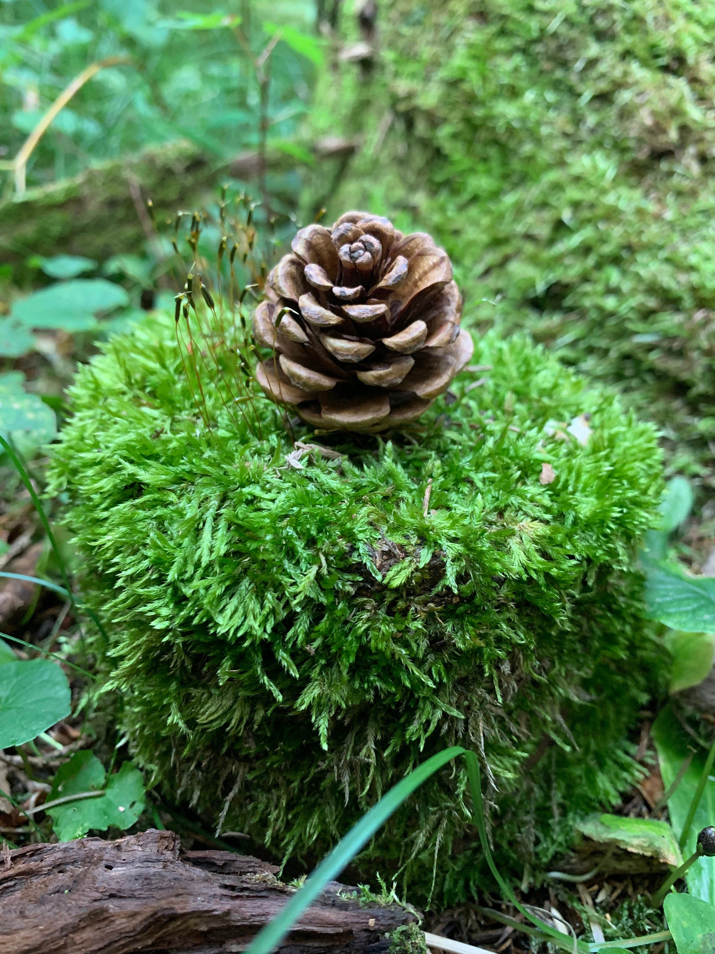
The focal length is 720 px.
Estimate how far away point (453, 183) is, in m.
0.312
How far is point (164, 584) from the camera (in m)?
0.165
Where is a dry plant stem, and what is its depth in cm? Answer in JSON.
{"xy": [54, 113], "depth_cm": 33.3}
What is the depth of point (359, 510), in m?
0.170
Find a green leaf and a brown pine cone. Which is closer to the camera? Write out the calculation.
Green leaf: pixel (70, 304), depth ≈ 30.8 cm
Brown pine cone: pixel (360, 324), depth ≈ 18.2 cm
Depths: 18.2 < 30.8
Answer: brown pine cone
